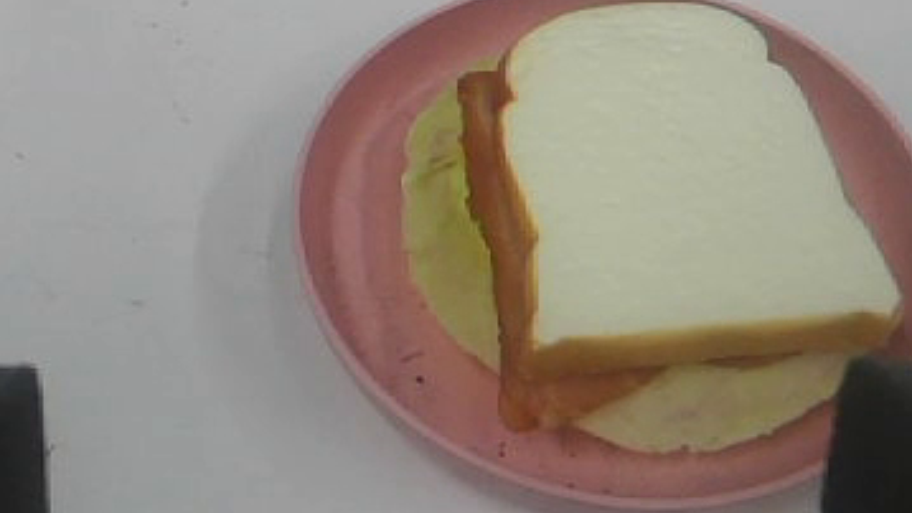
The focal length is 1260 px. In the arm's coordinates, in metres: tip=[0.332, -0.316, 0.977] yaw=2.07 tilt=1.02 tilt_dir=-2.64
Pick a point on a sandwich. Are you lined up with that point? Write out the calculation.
Sandwich: pixel (692, 186)
Spot straight below the gripper: below the image
Error right in the image ≈ 0.083 m
Error up in the image ≈ 0.170 m
Image right, in the arm's axes = (cos(yaw), sin(yaw)) = (cos(2.07), sin(2.07)) = (-0.479, 0.878)
Image up, in the arm's axes = (-sin(yaw), cos(yaw)) = (-0.878, -0.479)
Move = error right * image right + error up * image up = 0.083 * (-0.479, 0.878) + 0.170 * (-0.878, -0.479) = (-0.189, -0.009) m
New position = tip + move = (0.332, -0.316) + (-0.189, -0.009) = (0.143, -0.325) m
Distance to move = sqrt((-0.189)^2 + (-0.009)^2) = 0.189 m
Lined up (within 0.02 m)? 0.189 >= 0.02, so no
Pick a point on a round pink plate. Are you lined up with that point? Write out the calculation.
Round pink plate: pixel (349, 252)
Spot straight below the gripper: below the image
Error right in the image ≈ -0.023 m
Error up in the image ≈ 0.174 m
Image right, in the arm's axes = (cos(yaw), sin(yaw)) = (cos(2.07), sin(2.07)) = (-0.479, 0.878)
Image up, in the arm's axes = (-sin(yaw), cos(yaw)) = (-0.878, -0.479)
Move = error right * image right + error up * image up = -0.023 * (-0.479, 0.878) + 0.174 * (-0.878, -0.479) = (-0.142, -0.104) m
New position = tip + move = (0.332, -0.316) + (-0.142, -0.104) = (0.190, -0.420) m
Distance to move = sqrt((-0.142)^2 + (-0.104)^2) = 0.176 m
Lined up (within 0.02 m)? 0.176 >= 0.02, so no
